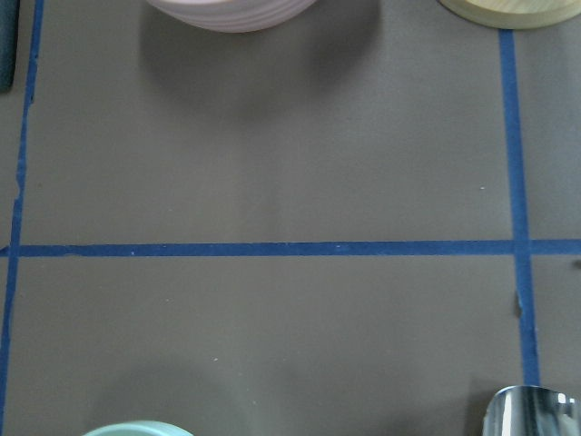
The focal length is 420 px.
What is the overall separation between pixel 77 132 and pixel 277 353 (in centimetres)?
25.3

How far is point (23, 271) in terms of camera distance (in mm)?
355

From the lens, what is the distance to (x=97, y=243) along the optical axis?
0.345 metres

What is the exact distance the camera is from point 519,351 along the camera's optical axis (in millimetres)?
275

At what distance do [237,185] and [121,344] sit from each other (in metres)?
0.155

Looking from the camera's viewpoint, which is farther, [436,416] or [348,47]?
[348,47]

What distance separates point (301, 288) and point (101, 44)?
0.908 ft

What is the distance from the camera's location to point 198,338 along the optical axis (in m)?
0.318

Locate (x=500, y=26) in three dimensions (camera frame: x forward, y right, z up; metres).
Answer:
(0.303, 0.151, 0.138)

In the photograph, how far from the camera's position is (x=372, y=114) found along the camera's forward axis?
31.5cm

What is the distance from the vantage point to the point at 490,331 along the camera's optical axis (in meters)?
0.280

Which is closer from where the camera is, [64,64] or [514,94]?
[514,94]

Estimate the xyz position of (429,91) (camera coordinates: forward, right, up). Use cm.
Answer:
(31.0, 10.2, 9.2)

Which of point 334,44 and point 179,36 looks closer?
point 334,44

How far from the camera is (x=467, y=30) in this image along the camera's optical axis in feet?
1.018

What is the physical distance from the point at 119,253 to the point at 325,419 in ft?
0.666

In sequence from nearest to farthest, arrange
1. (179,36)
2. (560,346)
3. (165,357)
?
(560,346)
(165,357)
(179,36)

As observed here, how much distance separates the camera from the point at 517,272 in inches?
11.09

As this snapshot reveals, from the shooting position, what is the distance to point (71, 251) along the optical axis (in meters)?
0.349

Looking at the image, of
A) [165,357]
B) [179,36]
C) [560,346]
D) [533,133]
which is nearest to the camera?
[560,346]

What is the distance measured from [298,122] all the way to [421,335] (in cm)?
18.0

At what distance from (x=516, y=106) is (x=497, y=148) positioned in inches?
1.29

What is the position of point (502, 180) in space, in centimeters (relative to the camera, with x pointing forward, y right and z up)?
(29.1, 14.6, 2.5)
